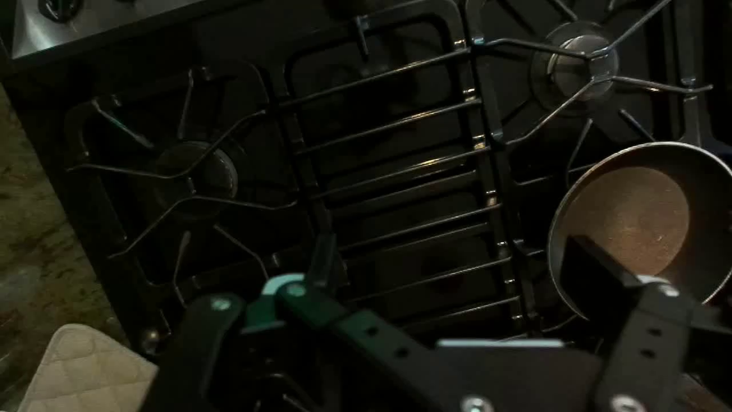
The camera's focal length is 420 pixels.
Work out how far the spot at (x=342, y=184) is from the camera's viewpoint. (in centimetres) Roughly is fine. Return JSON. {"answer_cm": 48}
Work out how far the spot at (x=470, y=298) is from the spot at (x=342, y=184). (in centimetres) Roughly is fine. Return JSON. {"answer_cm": 21}
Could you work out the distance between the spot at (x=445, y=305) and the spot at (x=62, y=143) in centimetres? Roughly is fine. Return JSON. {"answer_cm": 48}
